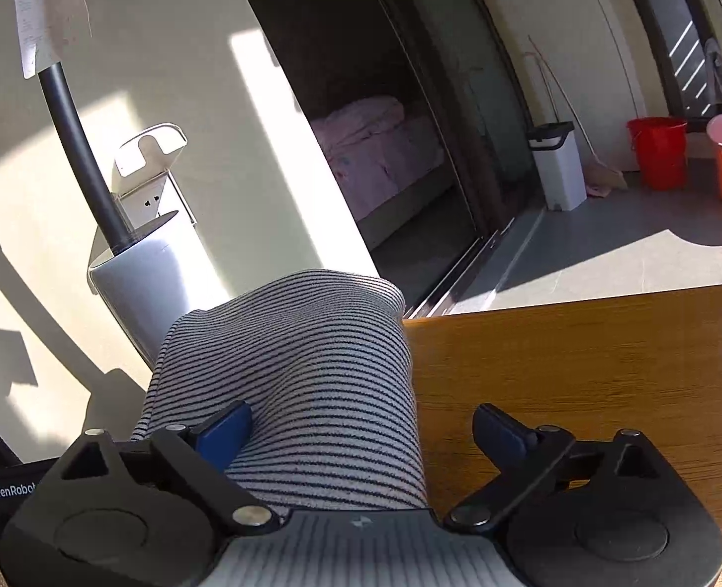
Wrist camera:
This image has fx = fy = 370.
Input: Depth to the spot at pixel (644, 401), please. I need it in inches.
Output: 4.9 inches
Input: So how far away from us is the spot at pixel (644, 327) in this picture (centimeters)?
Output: 15.9 centimeters
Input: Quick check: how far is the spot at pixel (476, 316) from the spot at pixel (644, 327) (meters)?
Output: 0.112 meters
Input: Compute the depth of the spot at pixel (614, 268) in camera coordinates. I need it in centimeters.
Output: 101.0 centimeters
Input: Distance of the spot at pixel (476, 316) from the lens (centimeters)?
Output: 24.0 centimeters
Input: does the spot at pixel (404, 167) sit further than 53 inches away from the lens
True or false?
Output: True
